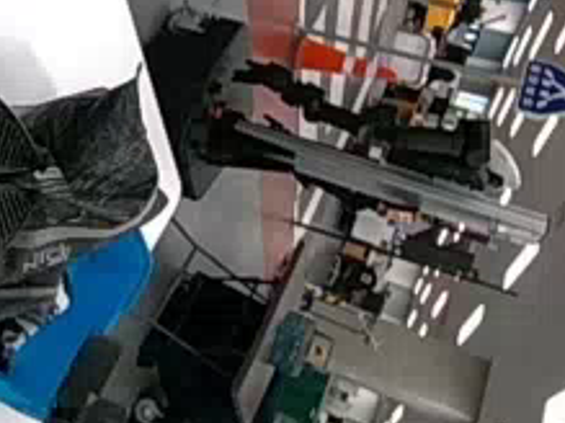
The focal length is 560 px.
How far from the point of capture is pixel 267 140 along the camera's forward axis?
6.991ft

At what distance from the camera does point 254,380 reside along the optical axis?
2561 mm

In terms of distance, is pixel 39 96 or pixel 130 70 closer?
pixel 39 96

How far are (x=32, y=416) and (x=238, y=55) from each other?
5.861ft

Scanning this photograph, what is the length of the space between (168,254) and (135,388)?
85.8cm

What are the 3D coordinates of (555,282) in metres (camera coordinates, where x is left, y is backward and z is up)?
(-2.611, -5.794, -0.671)

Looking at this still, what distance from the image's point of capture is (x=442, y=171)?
1.998m

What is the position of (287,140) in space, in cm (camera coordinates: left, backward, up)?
(-1.3, -212.1, 27.1)

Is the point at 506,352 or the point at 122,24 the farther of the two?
the point at 506,352

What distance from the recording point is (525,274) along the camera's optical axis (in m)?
6.923

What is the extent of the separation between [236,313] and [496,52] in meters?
10.011

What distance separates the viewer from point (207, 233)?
12.035 feet

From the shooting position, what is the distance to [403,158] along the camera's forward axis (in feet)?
6.568

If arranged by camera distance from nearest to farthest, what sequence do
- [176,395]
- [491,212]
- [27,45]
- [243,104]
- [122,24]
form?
[27,45], [122,24], [491,212], [243,104], [176,395]

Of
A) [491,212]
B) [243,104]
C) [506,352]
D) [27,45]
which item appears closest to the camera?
[27,45]

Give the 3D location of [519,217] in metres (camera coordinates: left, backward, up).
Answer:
(-0.777, -1.964, -0.016)

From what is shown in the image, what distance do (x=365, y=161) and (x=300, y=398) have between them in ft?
6.015

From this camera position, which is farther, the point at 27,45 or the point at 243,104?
the point at 243,104

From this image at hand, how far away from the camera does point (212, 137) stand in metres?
2.134

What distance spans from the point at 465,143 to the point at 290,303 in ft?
4.113

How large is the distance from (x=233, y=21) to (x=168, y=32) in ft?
0.838

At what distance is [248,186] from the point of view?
13.896ft

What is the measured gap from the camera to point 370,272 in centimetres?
924.1
